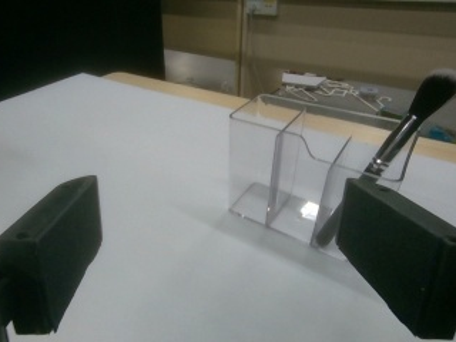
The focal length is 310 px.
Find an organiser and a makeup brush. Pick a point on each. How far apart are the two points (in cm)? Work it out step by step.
Organiser: pixel (305, 146), depth ≈ 22.0 cm
Makeup brush: pixel (441, 84), depth ≈ 20.2 cm
Gap in the image plane ≈ 9.2 cm
Depth gap = 22.0 - 20.2 = 1.8 cm
Distance = √(gap in the image plane² + depth gap²) = √(9.2² + 1.8²) = 9.4 cm
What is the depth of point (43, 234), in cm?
6.4
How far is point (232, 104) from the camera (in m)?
0.565
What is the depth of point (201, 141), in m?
0.421
